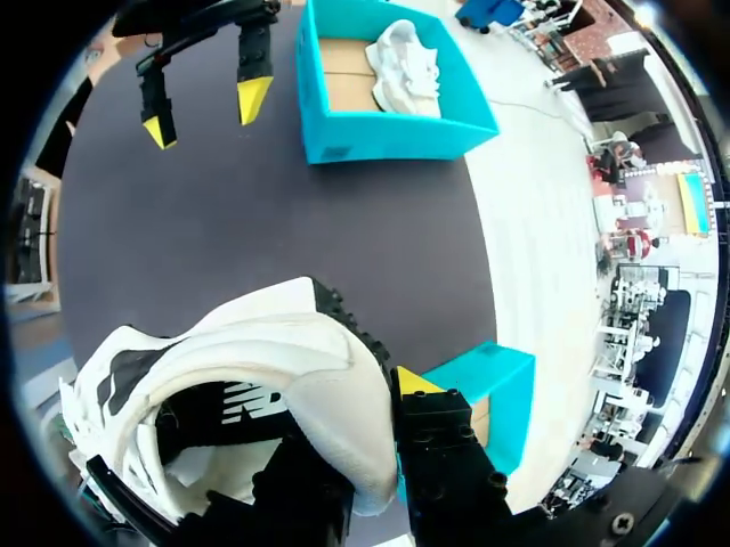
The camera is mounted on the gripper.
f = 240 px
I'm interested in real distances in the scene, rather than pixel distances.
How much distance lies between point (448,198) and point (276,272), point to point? 0.345 m
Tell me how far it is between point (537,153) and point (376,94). 1.241 m
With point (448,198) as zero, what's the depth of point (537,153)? 0.612 m
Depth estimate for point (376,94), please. 0.355 m
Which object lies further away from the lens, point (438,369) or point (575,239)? point (575,239)
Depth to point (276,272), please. 0.333 m
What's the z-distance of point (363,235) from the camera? 0.382 m
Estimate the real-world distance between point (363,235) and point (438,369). 0.289 m
